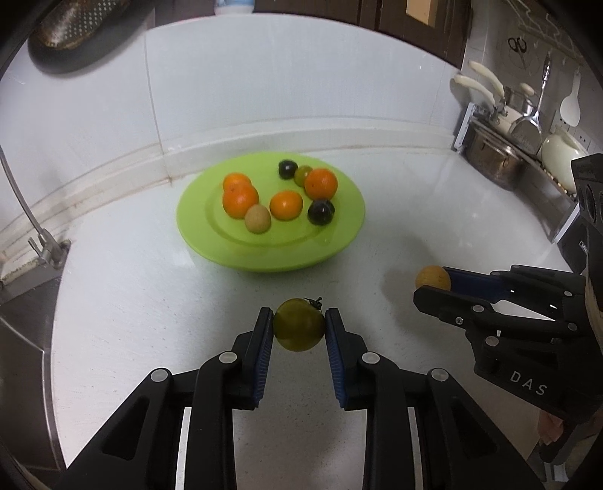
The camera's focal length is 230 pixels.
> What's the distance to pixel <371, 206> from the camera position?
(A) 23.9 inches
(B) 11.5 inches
B
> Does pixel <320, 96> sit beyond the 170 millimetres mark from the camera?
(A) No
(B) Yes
B
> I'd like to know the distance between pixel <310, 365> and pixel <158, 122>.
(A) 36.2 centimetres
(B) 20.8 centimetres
A
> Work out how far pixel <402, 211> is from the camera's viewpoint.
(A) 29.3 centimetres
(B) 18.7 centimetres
A
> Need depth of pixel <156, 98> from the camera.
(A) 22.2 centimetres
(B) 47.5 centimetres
A
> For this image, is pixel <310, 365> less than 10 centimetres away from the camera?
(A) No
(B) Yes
A
